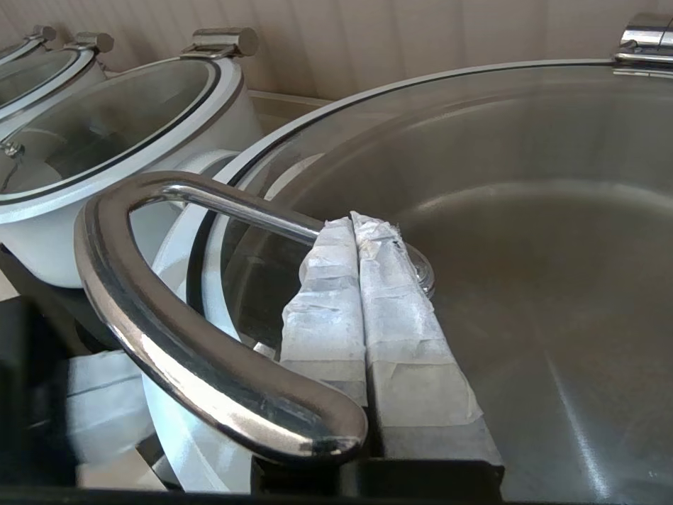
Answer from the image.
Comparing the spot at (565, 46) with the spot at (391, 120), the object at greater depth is the spot at (565, 46).
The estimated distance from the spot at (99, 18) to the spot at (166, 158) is 73cm.
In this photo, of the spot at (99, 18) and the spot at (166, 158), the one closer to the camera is the spot at (166, 158).
